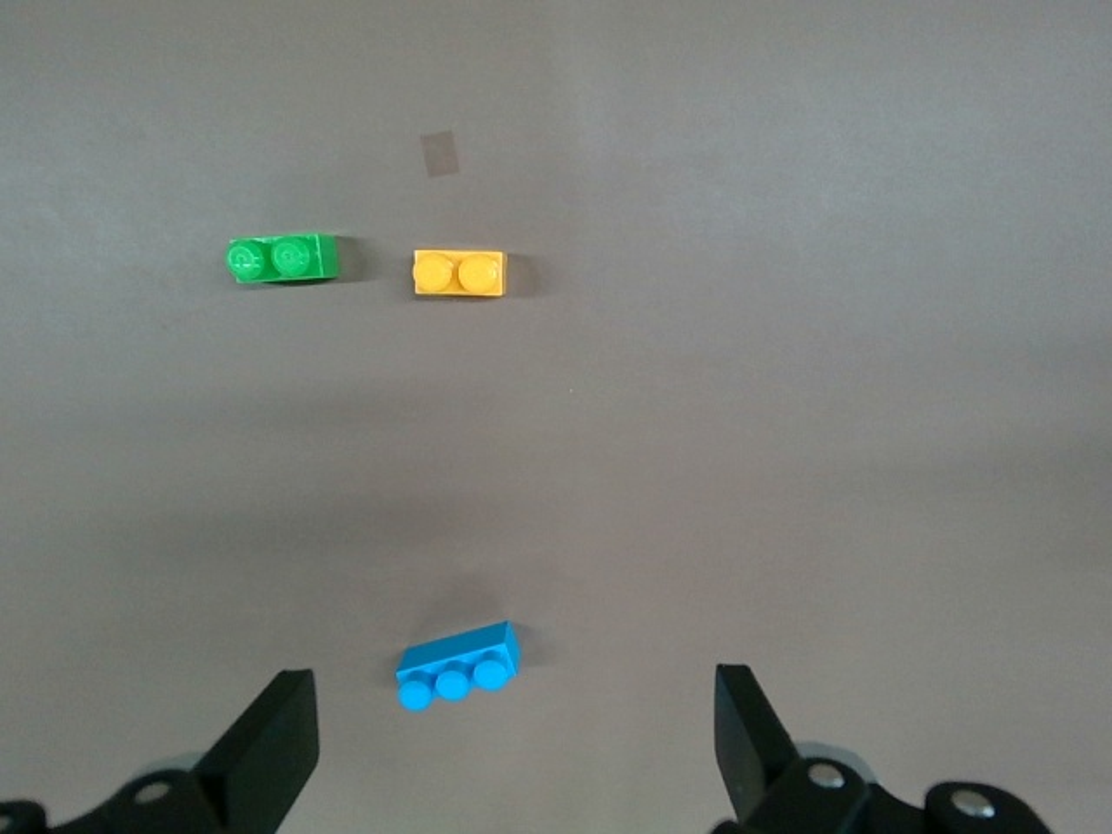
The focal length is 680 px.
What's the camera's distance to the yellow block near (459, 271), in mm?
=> 470
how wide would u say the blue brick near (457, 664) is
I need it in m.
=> 0.053
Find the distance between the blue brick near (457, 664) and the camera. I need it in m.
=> 0.549
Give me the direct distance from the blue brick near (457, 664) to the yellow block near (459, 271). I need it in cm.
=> 31.3
